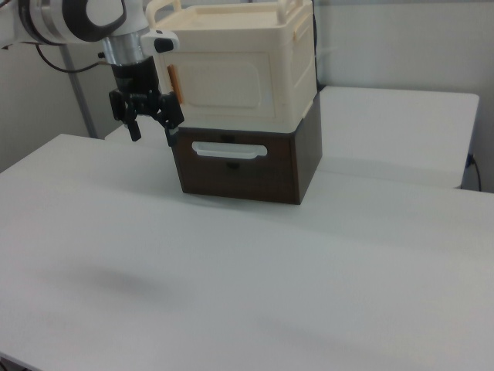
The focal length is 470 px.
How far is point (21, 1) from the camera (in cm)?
70.9
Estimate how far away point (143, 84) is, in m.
0.827
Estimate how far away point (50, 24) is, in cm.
69.4
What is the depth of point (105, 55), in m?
0.809
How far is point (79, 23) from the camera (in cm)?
68.2
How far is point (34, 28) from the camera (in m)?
0.718
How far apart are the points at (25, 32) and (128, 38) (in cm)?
15.6
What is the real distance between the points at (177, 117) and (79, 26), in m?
0.239
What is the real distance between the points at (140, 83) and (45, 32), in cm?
17.0
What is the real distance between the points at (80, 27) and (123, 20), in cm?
8.1
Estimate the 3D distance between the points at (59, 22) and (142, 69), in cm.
16.7
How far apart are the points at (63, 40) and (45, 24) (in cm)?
3.4
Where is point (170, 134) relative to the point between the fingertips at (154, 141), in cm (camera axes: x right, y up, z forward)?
3.9, 0.9, -4.2
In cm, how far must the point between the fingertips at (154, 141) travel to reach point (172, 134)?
6.2
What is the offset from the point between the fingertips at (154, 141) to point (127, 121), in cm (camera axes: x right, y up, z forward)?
-5.0, 3.8, -1.1
